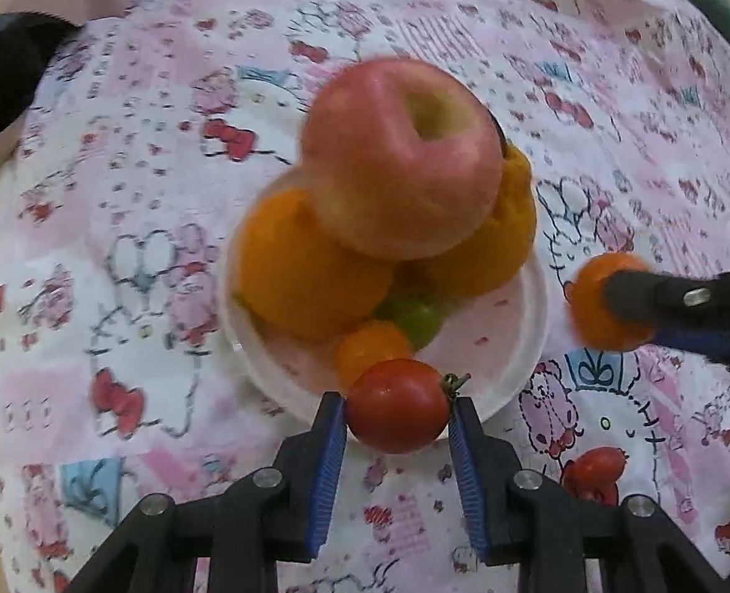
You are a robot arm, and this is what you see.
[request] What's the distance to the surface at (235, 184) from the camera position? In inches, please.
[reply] I'd say 10.1 in.
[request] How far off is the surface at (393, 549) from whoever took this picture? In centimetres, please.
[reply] Looks like 17.2 cm.
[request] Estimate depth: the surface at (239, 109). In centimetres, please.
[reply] About 28.6 cm from the camera.
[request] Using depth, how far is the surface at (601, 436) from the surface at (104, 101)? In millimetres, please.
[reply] Looks like 506 mm.
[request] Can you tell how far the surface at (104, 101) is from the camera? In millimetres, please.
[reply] Around 274 mm.
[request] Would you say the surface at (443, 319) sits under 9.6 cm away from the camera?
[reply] No
